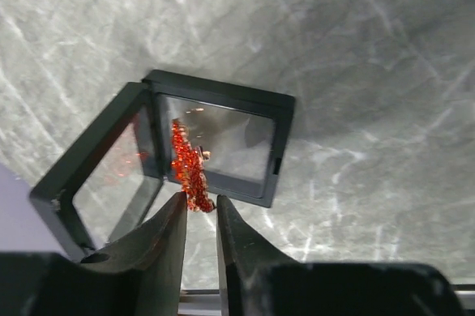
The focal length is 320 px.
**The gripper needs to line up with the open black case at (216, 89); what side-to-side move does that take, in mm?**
right: 6 mm

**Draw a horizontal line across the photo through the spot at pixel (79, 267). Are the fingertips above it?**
yes

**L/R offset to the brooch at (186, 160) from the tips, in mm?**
left: 7 mm

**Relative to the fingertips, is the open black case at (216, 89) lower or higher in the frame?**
higher

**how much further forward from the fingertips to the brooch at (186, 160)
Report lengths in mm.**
14 mm

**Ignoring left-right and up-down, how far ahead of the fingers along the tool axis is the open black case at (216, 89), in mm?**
31 mm

